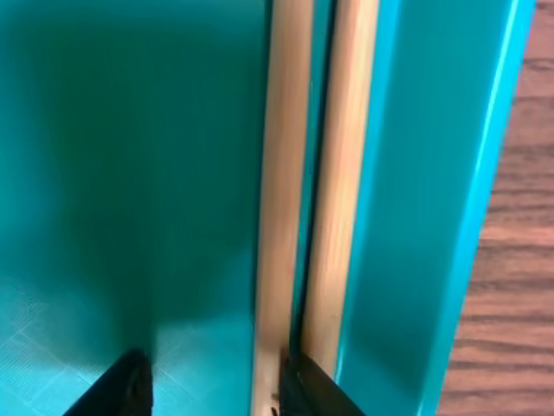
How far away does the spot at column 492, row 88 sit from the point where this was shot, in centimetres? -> 7.8
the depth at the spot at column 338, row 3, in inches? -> 3.2
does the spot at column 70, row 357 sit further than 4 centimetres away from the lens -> Yes
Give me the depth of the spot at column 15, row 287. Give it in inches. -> 3.4
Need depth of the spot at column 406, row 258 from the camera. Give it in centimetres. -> 9.3
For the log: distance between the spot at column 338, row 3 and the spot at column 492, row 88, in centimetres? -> 2.8
